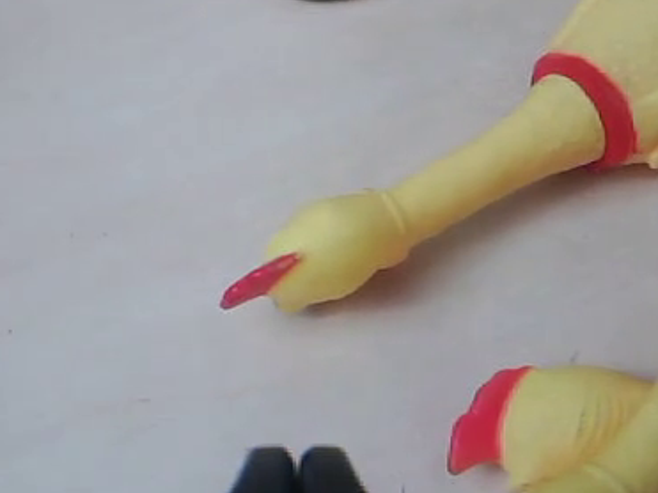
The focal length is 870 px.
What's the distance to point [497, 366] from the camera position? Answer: Point [497, 366] sits about 34 centimetres away.
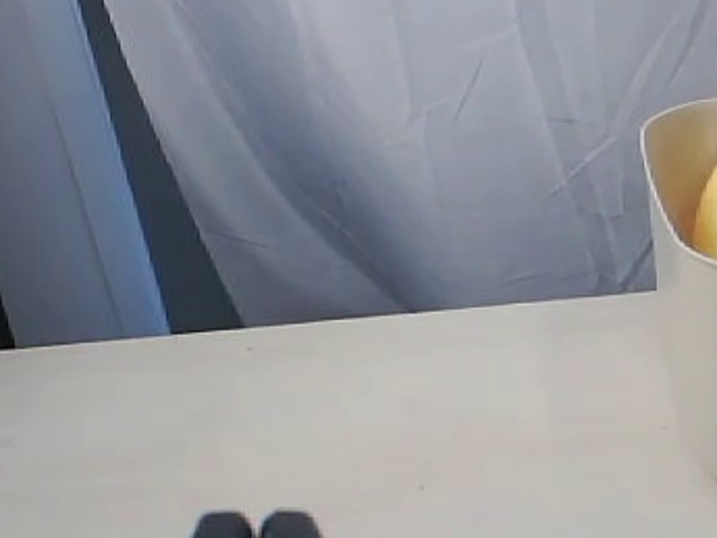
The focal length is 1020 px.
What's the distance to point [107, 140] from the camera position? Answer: Point [107, 140] sits about 106 centimetres away.
